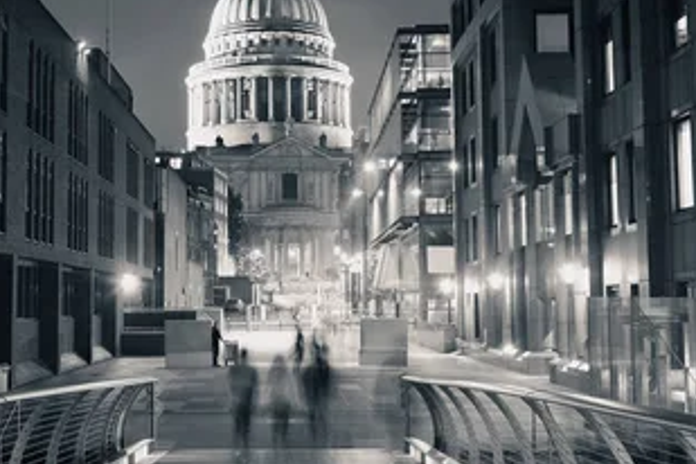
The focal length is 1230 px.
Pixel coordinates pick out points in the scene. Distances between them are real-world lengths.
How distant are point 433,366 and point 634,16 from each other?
20083 millimetres

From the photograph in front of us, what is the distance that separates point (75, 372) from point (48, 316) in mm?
2670

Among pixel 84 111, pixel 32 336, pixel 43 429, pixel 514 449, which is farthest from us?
pixel 84 111

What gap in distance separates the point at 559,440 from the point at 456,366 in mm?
36451

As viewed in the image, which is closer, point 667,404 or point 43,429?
point 667,404

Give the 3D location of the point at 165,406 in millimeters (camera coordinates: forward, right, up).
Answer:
(30096, -4474, -4278)

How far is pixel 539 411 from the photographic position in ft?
33.8

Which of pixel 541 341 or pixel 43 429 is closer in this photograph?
pixel 43 429

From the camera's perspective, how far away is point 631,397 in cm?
2259

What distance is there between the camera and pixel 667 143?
28320 mm

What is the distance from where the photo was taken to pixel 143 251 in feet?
221

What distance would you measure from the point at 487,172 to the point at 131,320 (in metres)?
19.1

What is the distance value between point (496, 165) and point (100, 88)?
17.2m

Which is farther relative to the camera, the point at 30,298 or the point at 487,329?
the point at 487,329

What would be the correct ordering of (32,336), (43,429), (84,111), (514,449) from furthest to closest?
(84,111)
(32,336)
(43,429)
(514,449)

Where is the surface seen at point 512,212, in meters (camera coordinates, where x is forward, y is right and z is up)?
(46.06, 6.06, 0.72)

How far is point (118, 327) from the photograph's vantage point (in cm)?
5544

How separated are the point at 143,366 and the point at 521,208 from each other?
15.8 metres

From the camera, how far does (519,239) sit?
45.6m

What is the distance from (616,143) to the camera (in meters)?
31.8

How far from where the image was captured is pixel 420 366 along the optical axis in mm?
46885

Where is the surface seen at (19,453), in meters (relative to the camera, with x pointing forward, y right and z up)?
(11.36, -3.06, -2.07)

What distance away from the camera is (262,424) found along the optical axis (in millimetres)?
25655
